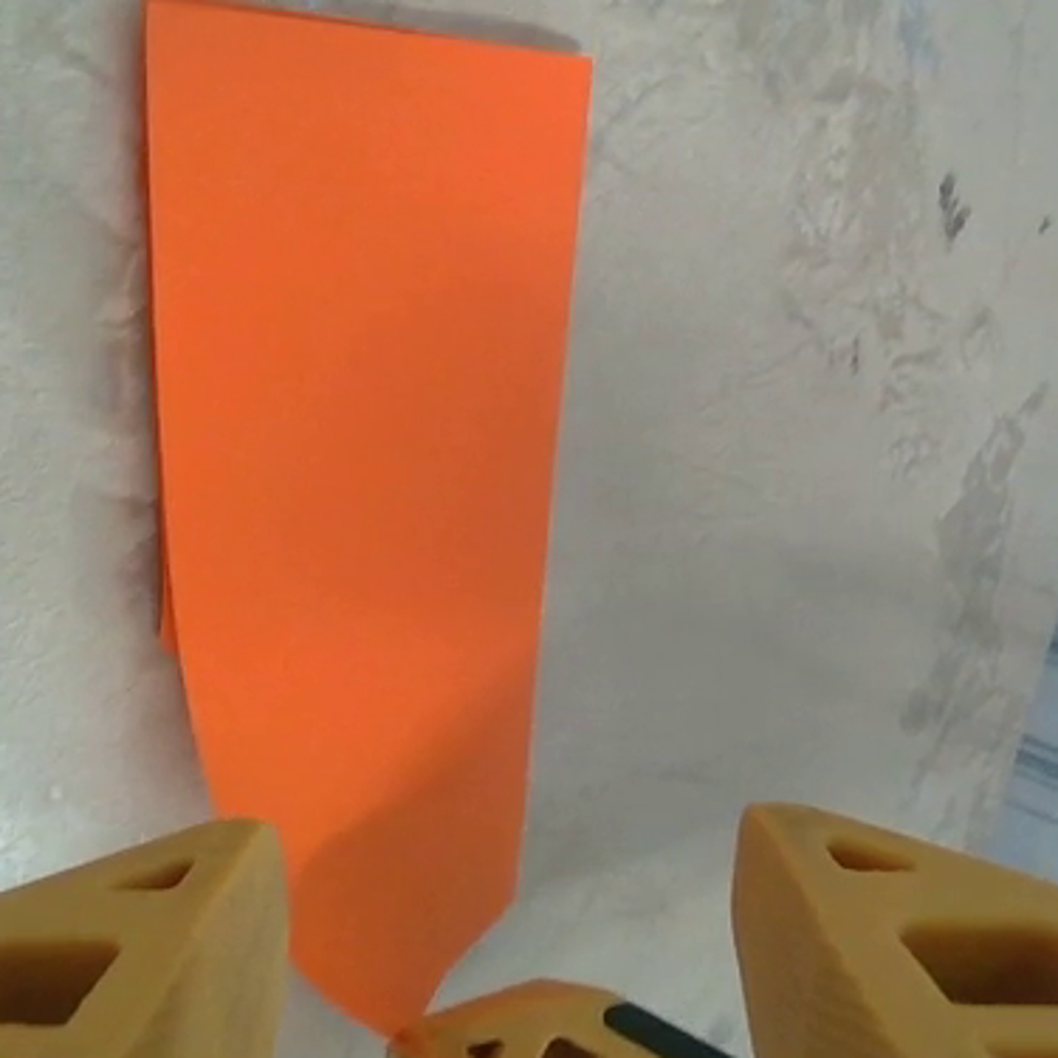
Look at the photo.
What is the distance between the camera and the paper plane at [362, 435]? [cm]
About 19.7 cm.

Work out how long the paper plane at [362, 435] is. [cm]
Approximately 16.0 cm.

